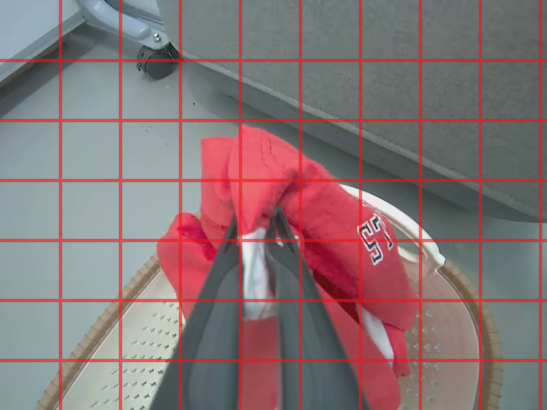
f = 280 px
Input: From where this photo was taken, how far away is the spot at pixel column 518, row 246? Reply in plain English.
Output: Depth: 38.2 cm.
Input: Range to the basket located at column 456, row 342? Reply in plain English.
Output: 21.6 cm or so.
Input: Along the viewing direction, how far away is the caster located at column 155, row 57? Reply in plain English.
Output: 47.5 cm from the camera.
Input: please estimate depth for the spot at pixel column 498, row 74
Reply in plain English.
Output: The depth is 19.8 cm.
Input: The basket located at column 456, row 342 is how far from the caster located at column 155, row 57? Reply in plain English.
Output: Close to 56.6 cm.
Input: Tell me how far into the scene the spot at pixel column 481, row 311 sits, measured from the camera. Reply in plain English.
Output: That's 19.8 cm.
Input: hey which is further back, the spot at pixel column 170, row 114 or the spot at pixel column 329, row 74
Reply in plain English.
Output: The spot at pixel column 170, row 114 is the more distant one.
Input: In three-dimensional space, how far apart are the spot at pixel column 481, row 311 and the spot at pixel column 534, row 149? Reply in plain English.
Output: Somewhere around 13.4 cm.
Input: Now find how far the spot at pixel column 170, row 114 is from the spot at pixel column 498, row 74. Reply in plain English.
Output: Around 43.3 cm.
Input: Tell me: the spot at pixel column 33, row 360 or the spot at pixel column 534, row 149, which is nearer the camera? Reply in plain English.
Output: The spot at pixel column 534, row 149, I think.
